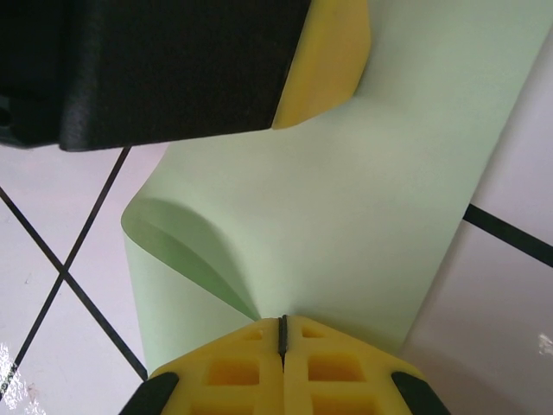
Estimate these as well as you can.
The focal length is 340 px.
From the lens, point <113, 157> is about 13.7 cm away.
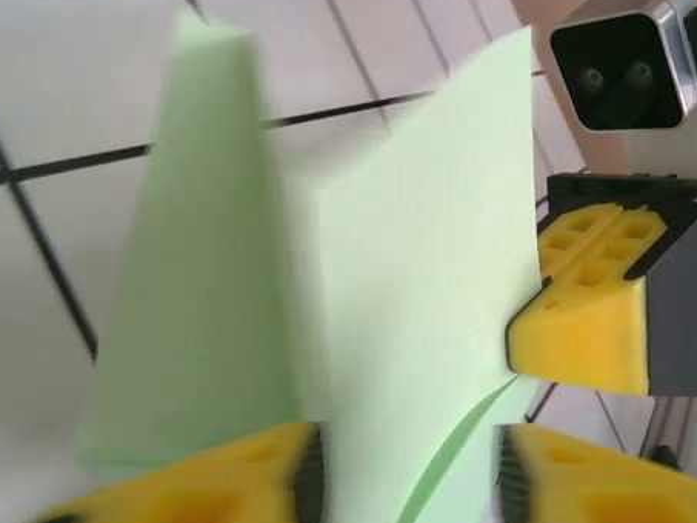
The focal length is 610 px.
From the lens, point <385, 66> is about 35.2 cm away.
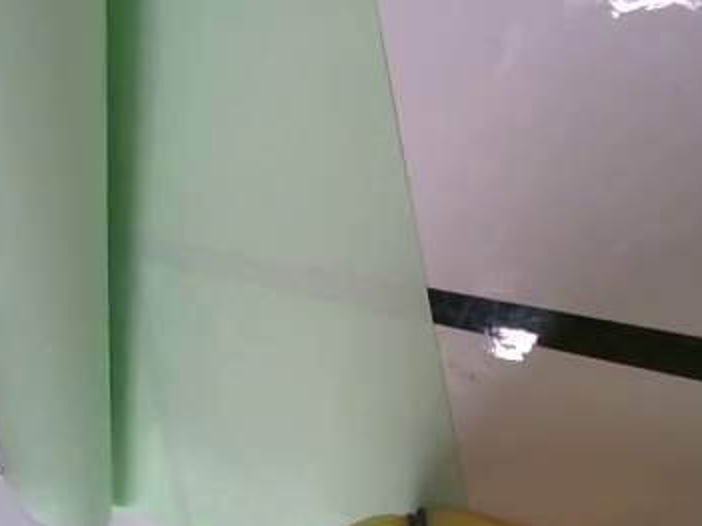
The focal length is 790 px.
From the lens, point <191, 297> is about 11.2 cm away.
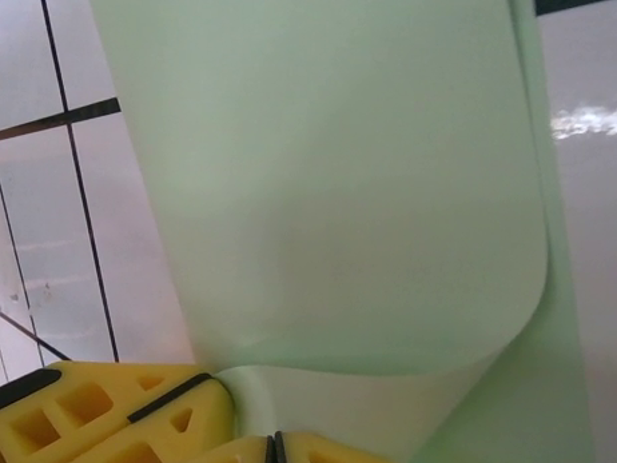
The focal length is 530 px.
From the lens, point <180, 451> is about 10.4 cm away.
